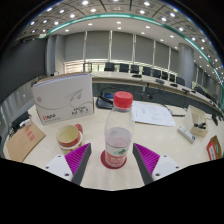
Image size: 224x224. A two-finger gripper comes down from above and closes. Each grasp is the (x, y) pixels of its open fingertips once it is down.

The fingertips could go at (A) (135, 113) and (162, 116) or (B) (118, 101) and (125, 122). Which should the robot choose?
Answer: B

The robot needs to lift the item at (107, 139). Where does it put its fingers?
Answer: [[105, 111], [136, 115]]

